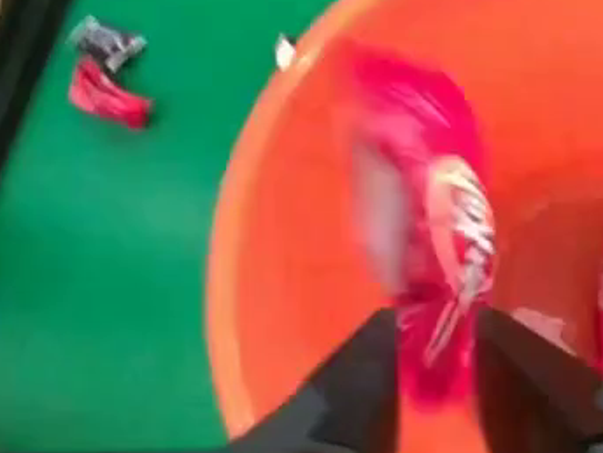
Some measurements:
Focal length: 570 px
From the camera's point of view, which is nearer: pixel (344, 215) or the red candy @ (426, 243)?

The red candy @ (426, 243), by the look of it.

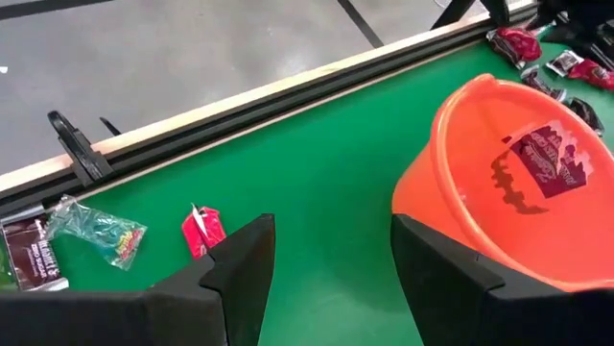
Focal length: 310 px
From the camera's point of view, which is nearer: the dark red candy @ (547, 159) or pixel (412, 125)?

The dark red candy @ (547, 159), by the look of it.

